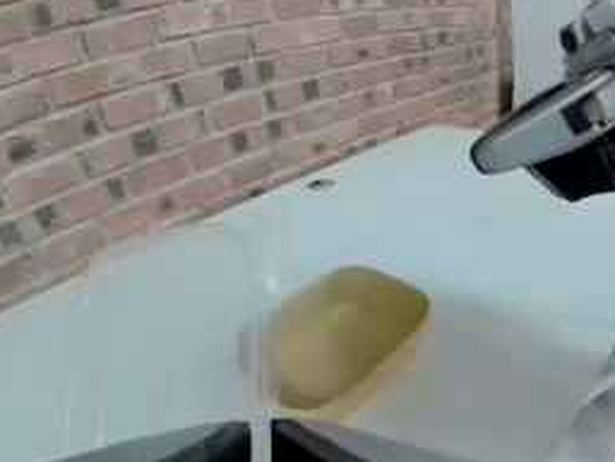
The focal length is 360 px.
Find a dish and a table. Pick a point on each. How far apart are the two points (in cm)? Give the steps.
Dish: pixel (347, 335), depth ≈ 34.8 cm
Table: pixel (524, 277), depth ≈ 36.2 cm
Gap in the image plane ≈ 22.2 cm
Depth gap = 36.2 - 34.8 = 1.4 cm
Straight-line distance = √(gap in the image plane² + depth gap²) = √(22.2² + 1.4²) = 22.2 cm
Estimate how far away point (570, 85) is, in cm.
18.8
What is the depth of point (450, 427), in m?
0.245
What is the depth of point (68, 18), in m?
0.452
